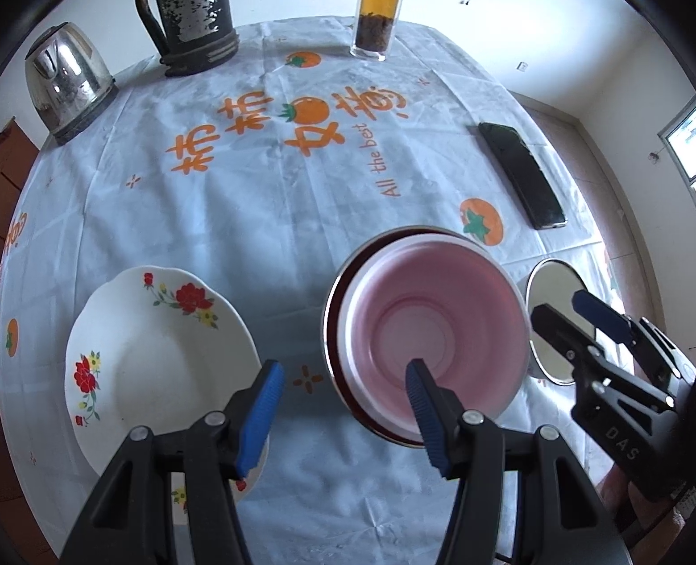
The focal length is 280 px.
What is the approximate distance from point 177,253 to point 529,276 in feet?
0.933

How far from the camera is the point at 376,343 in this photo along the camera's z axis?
17.9 centimetres

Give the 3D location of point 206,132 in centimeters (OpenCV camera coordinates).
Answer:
(-15.5, -16.9, 24.0)

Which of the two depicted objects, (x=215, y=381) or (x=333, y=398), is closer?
(x=215, y=381)

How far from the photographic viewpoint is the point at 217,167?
0.226m

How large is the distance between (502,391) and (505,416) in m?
0.084

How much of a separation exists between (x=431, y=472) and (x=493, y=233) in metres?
0.223

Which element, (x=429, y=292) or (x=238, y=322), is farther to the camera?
(x=429, y=292)

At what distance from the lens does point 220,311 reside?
14.8 cm

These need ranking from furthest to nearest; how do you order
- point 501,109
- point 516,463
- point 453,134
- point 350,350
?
point 501,109, point 453,134, point 350,350, point 516,463

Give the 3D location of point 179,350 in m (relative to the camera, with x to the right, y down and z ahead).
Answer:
(-0.117, 0.046, 0.159)

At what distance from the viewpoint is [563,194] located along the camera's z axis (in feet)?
0.920

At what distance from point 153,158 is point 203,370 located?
0.242 meters

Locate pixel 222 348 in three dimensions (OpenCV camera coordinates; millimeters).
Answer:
(-76, 39, 150)

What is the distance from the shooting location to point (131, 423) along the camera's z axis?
13.7cm

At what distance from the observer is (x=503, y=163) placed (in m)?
0.268

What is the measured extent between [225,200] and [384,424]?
0.700ft

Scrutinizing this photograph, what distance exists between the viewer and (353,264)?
0.146 metres

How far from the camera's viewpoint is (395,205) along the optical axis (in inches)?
9.16

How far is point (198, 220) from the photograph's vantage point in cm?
20.7

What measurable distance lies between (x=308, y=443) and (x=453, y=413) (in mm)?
130

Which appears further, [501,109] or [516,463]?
[501,109]

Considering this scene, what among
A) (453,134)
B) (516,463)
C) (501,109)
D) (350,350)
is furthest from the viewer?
(501,109)
